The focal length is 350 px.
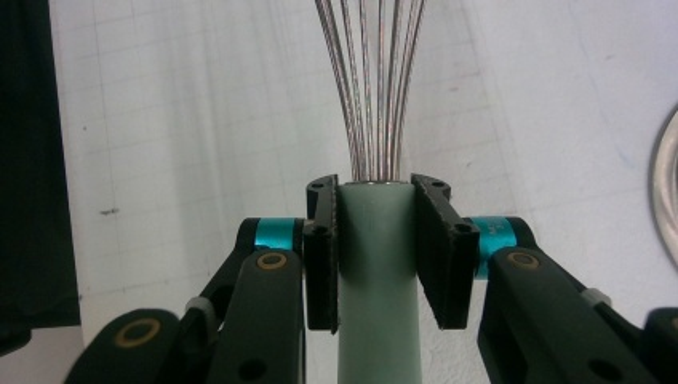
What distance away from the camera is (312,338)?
0.179m

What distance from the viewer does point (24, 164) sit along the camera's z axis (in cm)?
29.6

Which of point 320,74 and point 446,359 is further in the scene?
point 320,74

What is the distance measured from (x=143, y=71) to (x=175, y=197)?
0.257 ft

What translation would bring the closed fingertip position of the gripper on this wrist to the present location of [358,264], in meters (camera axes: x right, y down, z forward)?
(-0.004, 0.011, -0.030)

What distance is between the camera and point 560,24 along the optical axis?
0.633 feet

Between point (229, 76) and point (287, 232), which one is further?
point (229, 76)

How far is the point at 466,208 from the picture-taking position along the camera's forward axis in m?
0.183

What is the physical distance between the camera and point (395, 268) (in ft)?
0.269

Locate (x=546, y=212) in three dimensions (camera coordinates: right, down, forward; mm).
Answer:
(108, 11, 181)

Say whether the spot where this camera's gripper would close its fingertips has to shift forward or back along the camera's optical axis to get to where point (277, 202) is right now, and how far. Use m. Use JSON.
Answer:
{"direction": "forward", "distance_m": 0.077}

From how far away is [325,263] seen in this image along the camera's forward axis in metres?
0.066

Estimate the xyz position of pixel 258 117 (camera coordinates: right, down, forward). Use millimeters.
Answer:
(-45, -41, 195)

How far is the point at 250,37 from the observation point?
0.201m

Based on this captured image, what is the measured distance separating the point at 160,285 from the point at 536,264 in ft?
0.606

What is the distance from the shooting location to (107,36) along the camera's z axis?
0.677 feet

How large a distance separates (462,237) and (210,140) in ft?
0.541

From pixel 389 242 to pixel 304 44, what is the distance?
0.510ft

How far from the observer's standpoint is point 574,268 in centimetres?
17.7

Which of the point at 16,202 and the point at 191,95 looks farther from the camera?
the point at 16,202

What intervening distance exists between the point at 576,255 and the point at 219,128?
0.202 m

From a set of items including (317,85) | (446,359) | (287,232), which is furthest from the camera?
(317,85)

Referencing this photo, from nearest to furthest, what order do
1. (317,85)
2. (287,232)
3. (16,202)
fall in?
(287,232)
(317,85)
(16,202)

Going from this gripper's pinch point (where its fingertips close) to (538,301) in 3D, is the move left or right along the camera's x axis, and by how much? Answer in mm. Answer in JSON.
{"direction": "right", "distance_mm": 23}

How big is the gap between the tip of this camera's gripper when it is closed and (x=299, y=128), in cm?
9.6

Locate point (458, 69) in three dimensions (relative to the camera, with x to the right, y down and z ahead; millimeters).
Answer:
(66, -68, 193)

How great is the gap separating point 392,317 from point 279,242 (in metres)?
0.033
